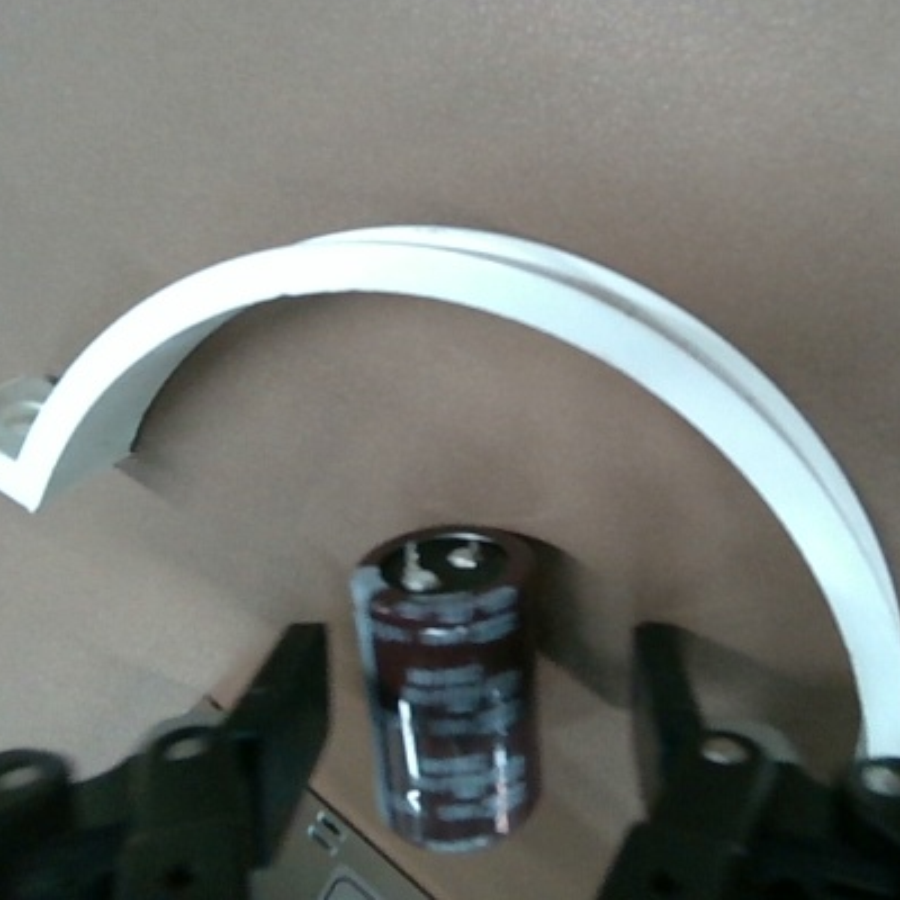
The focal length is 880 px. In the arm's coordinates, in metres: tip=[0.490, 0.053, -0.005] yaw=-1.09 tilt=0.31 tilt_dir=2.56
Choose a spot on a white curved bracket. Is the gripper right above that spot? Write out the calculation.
White curved bracket: pixel (480, 280)
Going straight down, the gripper lands at: (476, 699)
Offset right in the picture ≈ 0.012 m
Offset up in the picture ≈ 0.083 m
Picture right, in the arm's axes = (cos(yaw), sin(yaw)) = (cos(-1.09), sin(-1.09)) = (0.462, -0.887)
Picture up, in the arm's axes = (-sin(yaw), cos(yaw)) = (0.887, 0.462)
Move = offset right * picture right + offset up * picture up = 0.012 * (0.462, -0.887) + 0.083 * (0.887, 0.462) = (0.079, 0.028) m
New position = tip + move = (0.490, 0.053) + (0.079, 0.028) = (0.569, 0.081) m
Distance to move = sqrt(0.079^2 + 0.028^2) = 0.084 m
Lined up (within 0.02 m)? 0.084 >= 0.02, so no
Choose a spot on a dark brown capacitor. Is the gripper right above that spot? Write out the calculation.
Dark brown capacitor: pixel (446, 687)
Going straight down, the gripper lands at: (476, 699)
Offset right in the picture ≈ 0.005 m (measured parallel to the ground, though from here the point appears left of the landing spot)
Offset up in the picture ≈ 0.021 m
Picture right, in the arm's axes = (cos(yaw), sin(yaw)) = (cos(-1.09), sin(-1.09)) = (0.462, -0.887)
Picture up, in the arm's axes = (-sin(yaw), cos(yaw)) = (0.887, 0.462)
Move = offset right * picture right + offset up * picture up = 0.005 * (0.462, -0.887) + 0.021 * (0.887, 0.462) = (0.021, 0.005) m
New position = tip + move = (0.490, 0.053) + (0.021, 0.005) = (0.511, 0.058) m
Distance to move = sqrt(0.021^2 + 0.005^2) = 0.022 m
Lined up (within 0.02 m)? 0.022 >= 0.02, so no
